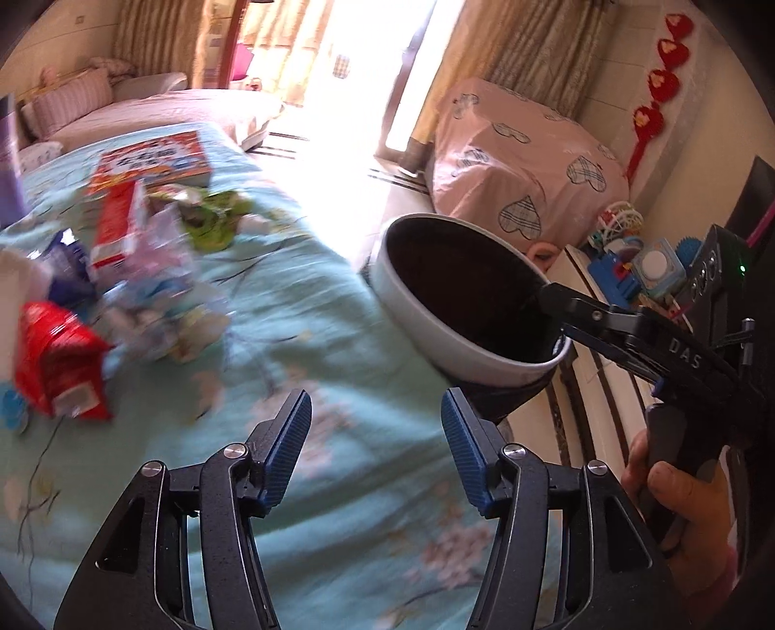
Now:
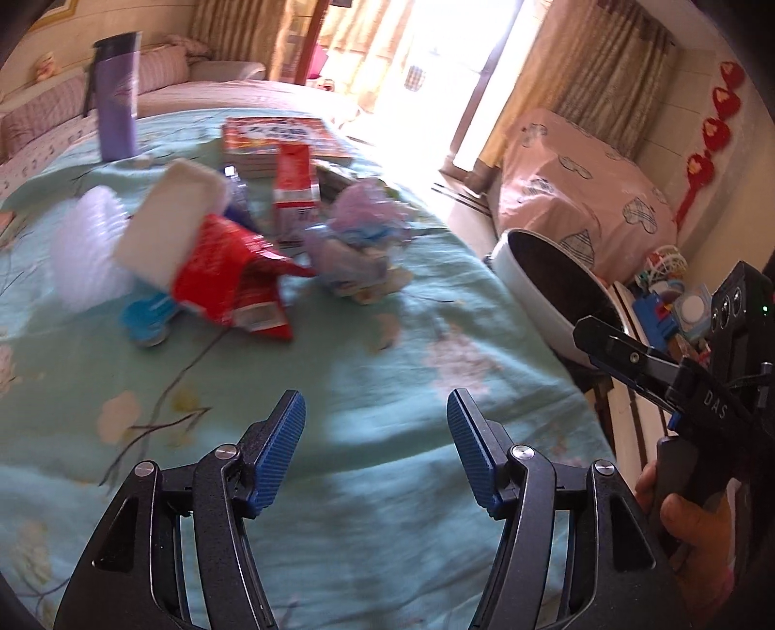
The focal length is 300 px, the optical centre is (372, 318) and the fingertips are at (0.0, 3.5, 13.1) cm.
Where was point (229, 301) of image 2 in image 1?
[42, 394]
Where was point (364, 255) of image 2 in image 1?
[138, 323]
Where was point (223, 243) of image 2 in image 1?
[29, 336]
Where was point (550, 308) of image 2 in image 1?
[431, 323]
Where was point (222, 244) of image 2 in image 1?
[29, 337]
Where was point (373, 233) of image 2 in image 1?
[151, 289]
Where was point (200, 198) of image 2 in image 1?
[17, 287]
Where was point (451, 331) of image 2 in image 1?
[289, 378]
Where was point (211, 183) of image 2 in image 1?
[24, 269]
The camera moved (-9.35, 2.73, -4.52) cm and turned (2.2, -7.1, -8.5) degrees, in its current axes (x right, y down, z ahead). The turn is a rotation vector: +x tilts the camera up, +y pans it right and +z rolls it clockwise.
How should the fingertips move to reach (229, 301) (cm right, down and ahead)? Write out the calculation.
Same point in image 1: (42, 394)
Lens distortion: too large to triangulate
Estimated depth ≈ 14.2 cm
Right of the camera ≈ -7.4 cm
Down from the camera ≈ -0.9 cm
Offset = (right, down, depth) - fingertips = (-7.4, -0.9, 14.2) - (0.0, 3.5, 13.1) = (-7.4, -4.4, 1.1) cm
Is that point where the fingertips would close? no
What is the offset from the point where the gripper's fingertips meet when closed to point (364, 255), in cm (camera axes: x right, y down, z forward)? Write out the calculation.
Same point in image 1: (138, 323)
Lens distortion: too large to triangulate
Estimated depth ≈ 17.1 cm
Right of the camera = (x - centre x) · depth / focal length = (364 - 372) · 17.1 / 300 = -0.5 cm
Down from the camera = (y - centre y) · depth / focal length = (255 - 318) · 17.1 / 300 = -3.6 cm
Offset = (right, down, depth) - fingertips = (-0.5, -3.6, 17.1) - (0.0, 3.5, 13.1) = (-0.5, -7.1, 4.0) cm
Is that point where the fingertips would close? no
